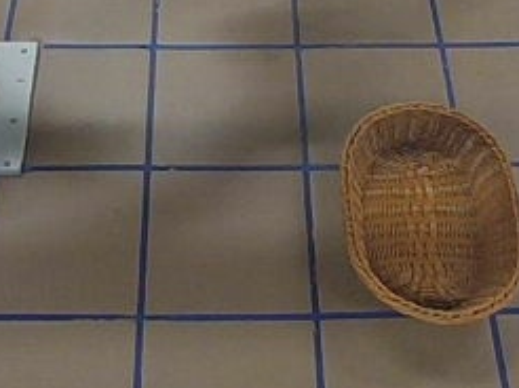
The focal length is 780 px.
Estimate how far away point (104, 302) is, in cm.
107.6
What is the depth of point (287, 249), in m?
1.111
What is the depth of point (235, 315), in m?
1.062
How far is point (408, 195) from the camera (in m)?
1.133
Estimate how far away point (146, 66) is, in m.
1.273
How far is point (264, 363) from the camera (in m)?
1.031
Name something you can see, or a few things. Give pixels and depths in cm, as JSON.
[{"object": "wicker basket", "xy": [446, 245], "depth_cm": 109.4}]
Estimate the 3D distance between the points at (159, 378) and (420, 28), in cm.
73.3
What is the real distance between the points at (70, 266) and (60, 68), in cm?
36.2
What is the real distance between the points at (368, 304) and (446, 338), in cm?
11.1
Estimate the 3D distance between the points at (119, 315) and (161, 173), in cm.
23.2
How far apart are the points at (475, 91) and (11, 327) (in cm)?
79.8
